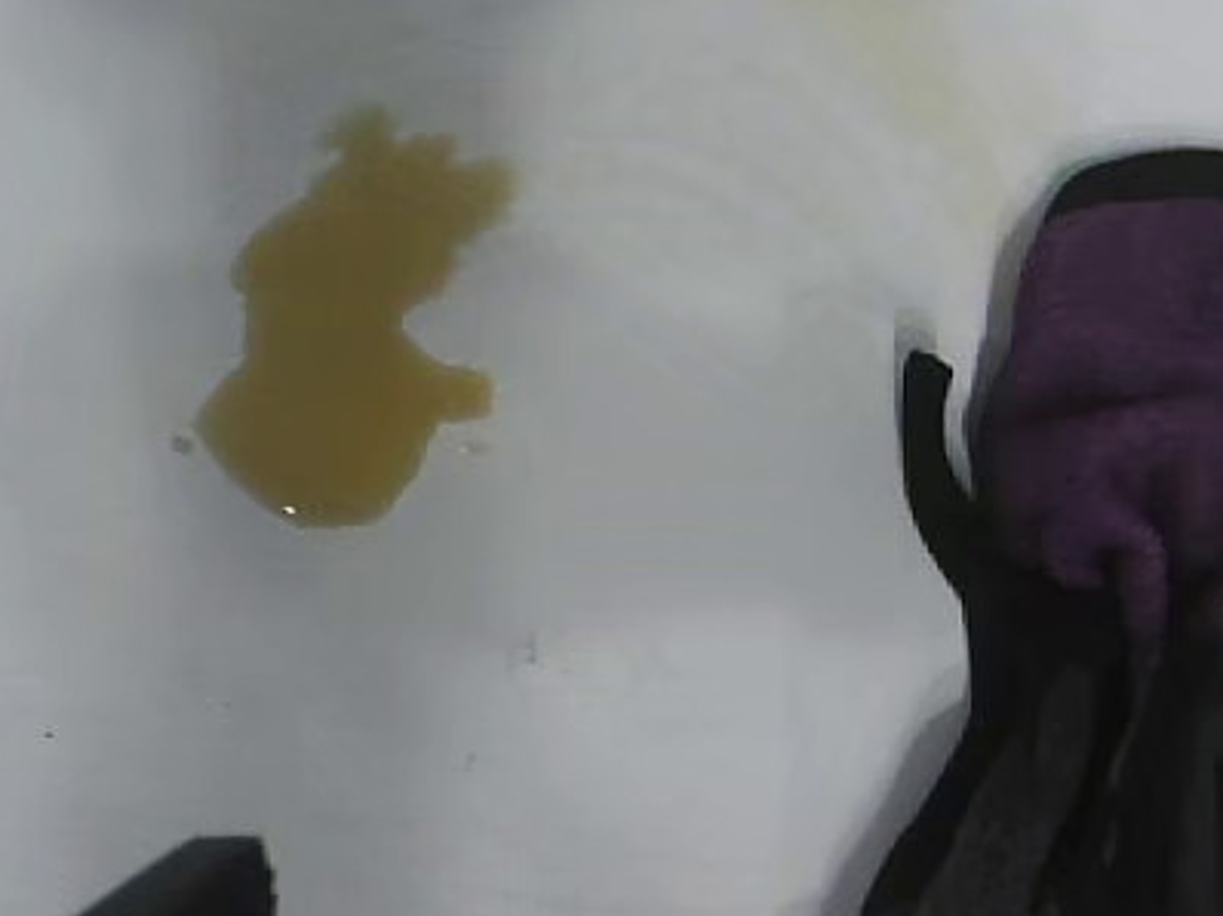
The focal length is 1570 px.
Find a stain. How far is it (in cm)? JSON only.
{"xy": [324, 422], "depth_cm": 29.4}
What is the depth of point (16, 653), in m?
0.309
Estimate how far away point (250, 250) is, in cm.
29.7
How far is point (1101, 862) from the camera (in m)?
0.241
